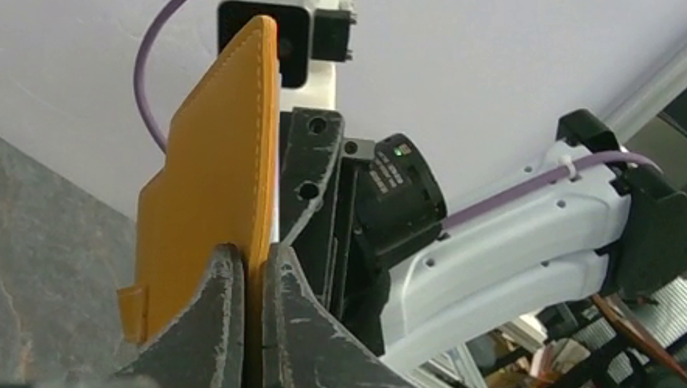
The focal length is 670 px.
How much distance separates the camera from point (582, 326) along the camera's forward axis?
3.615 meters

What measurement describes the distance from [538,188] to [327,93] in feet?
0.638

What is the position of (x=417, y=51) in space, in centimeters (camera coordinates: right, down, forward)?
(7.4, -14.9, 71.1)

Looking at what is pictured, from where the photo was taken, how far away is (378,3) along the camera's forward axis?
0.678m

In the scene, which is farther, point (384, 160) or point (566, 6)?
point (566, 6)

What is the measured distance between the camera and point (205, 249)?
0.154 metres

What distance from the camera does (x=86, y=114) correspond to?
667mm

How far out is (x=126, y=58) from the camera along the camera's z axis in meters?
0.647

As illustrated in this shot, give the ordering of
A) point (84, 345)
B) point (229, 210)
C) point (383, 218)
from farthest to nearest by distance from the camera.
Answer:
point (84, 345) > point (383, 218) > point (229, 210)

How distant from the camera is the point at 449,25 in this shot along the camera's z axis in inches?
27.74

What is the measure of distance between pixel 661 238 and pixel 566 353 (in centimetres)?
339.2

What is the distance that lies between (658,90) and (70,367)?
665 millimetres

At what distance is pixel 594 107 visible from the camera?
786mm

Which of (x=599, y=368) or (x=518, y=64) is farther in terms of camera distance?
(x=599, y=368)

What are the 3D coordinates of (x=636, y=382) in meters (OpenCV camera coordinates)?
(1.483, 0.965, 3.653)

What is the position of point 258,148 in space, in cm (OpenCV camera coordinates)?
(-1.8, -0.9, 13.5)

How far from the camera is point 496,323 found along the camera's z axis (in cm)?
47.7

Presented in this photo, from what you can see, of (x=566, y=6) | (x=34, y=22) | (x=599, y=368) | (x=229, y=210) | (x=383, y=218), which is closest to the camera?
(x=229, y=210)

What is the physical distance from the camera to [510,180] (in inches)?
18.07

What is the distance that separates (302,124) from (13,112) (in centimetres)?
49.1

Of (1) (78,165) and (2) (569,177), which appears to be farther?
(1) (78,165)

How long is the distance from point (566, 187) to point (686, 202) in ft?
0.255

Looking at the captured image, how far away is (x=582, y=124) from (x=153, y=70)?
404 mm
